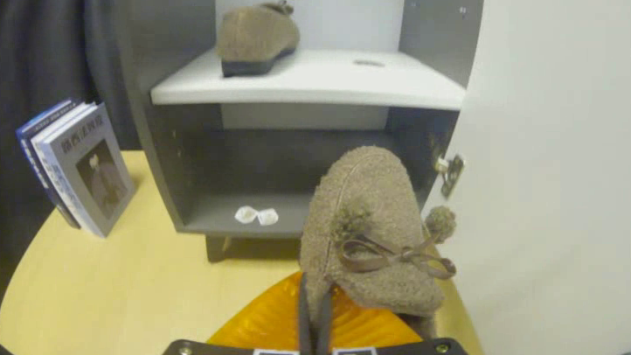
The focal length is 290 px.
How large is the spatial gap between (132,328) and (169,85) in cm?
39.0

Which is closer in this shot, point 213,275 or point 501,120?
point 501,120

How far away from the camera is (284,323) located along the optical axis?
9.4 cm

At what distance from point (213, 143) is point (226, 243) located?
0.650ft

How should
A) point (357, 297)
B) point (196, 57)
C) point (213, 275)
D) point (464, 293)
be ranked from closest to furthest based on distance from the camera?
point (357, 297) → point (464, 293) → point (196, 57) → point (213, 275)

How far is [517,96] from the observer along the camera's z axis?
7.36 inches

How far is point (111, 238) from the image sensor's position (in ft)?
1.454

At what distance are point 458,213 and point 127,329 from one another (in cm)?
48.9

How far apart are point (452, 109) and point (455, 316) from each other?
342 mm

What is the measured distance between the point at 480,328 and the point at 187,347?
286 mm

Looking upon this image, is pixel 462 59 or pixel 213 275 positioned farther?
pixel 213 275

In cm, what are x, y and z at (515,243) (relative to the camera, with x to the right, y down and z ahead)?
(17.0, 6.7, 19.6)

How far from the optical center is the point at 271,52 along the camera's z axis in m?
0.247

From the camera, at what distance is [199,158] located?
39.5cm

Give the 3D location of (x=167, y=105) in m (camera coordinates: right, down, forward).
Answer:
(-0.162, -0.088, 0.274)

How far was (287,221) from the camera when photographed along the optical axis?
0.362m

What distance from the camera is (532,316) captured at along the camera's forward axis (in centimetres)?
15.5

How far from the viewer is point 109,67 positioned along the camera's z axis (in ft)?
2.076

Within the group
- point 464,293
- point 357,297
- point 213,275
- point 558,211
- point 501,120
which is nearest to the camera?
point 357,297

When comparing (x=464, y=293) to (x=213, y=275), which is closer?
(x=464, y=293)

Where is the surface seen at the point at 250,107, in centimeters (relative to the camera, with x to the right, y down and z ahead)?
(-12.7, -15.6, 53.1)

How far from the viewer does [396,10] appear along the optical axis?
1.385 feet

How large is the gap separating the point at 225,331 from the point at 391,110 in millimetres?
532
